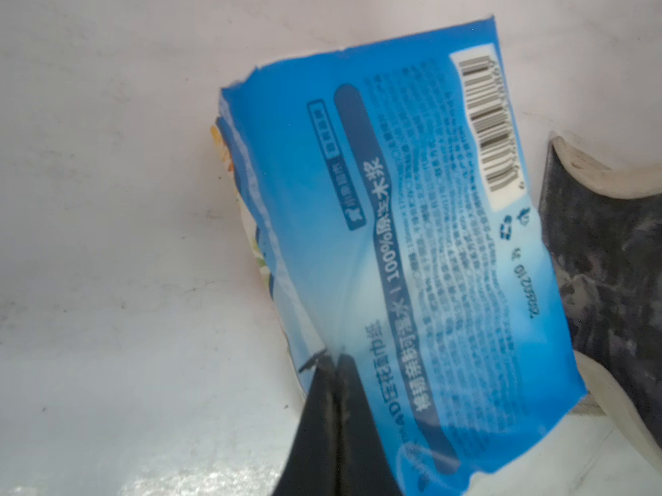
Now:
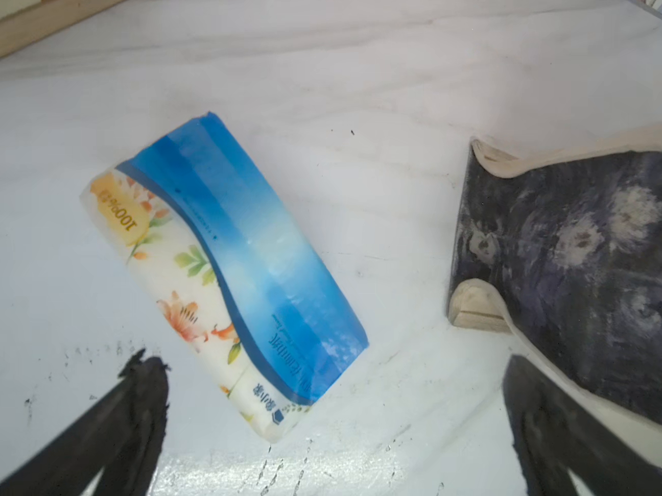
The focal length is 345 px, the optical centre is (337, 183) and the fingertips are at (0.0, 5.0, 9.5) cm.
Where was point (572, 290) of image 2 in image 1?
out of view
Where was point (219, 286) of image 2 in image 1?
out of view
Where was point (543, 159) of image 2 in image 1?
out of view
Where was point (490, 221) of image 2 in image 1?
[578, 257]
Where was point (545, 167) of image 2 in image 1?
out of view
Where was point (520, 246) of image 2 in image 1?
[657, 312]
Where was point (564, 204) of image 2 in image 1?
out of view
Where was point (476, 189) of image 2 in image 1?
[557, 209]
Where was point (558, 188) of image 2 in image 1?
out of view
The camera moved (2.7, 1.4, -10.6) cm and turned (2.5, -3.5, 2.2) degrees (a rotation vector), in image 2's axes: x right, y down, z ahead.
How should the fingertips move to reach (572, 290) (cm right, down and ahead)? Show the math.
Match in image 1: out of view, so can't triangulate
Depth by eye: about 21.2 cm
Right of the camera: about 14.5 cm
Down from the camera: about 6.2 cm
From the fingertips = (right, down, depth) - fingertips = (14.5, 6.2, 21.2) - (0.0, 5.0, 9.5) = (14.5, 1.2, 11.7) cm
If I closed now, would that point be between the fingertips? no
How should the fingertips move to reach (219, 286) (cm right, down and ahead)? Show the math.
Match in image 1: out of view, so can't triangulate
Depth by eye: about 15.2 cm
Right of the camera: about -5.2 cm
Down from the camera: about 4.3 cm
From the fingertips = (right, down, depth) - fingertips = (-5.2, 4.3, 15.2) - (0.0, 5.0, 9.5) = (-5.2, -0.7, 5.7) cm
If I closed now, would that point be between the fingertips? no
